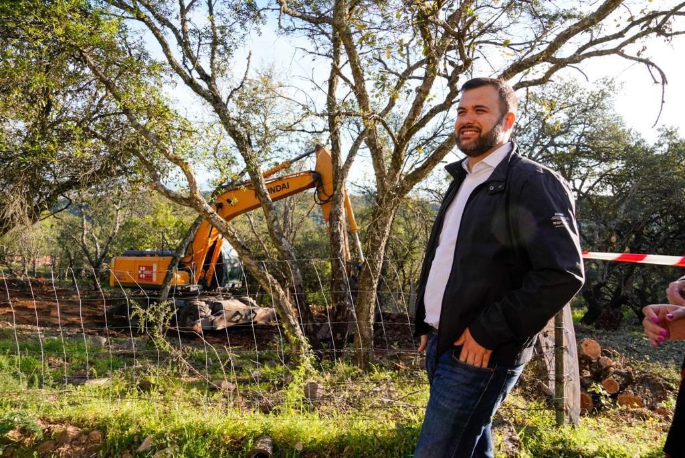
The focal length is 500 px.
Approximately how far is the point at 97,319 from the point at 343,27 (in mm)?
11024

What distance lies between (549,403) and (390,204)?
284 centimetres

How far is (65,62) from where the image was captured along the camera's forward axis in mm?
6863

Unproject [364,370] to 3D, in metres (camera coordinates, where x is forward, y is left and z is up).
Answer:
(6.27, -0.27, -1.77)

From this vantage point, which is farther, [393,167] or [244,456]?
[393,167]

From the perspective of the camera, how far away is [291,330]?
5.93 m

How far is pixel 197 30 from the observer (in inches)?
289

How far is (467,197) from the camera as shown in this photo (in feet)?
6.85

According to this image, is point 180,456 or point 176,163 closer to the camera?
point 180,456

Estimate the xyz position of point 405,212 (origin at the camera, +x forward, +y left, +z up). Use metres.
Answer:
(10.61, -1.33, 0.35)

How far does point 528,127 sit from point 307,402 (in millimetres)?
13631

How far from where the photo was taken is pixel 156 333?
4.80 m

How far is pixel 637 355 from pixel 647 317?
843 centimetres

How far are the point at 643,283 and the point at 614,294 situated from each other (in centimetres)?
155

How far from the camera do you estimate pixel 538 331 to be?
5.96 feet

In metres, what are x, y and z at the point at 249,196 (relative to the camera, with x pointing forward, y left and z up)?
(9.75, 1.80, 0.63)

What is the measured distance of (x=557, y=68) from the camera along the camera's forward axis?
18.6 ft

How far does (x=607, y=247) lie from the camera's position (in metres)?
12.9

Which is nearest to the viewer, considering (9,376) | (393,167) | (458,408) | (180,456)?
(458,408)

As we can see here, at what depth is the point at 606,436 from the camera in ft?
10.9

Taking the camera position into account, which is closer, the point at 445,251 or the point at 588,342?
the point at 445,251

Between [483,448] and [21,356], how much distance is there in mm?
6773

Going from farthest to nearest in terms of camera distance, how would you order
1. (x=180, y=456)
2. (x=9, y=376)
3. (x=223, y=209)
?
(x=223, y=209), (x=9, y=376), (x=180, y=456)
